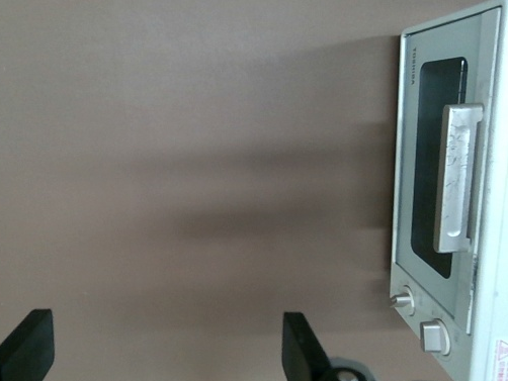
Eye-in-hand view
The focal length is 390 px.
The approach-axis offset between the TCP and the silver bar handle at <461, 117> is 7.3 in.
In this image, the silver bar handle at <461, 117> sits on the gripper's right.
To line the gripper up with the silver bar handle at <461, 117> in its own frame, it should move 9.1 in right and 3.2 in up.
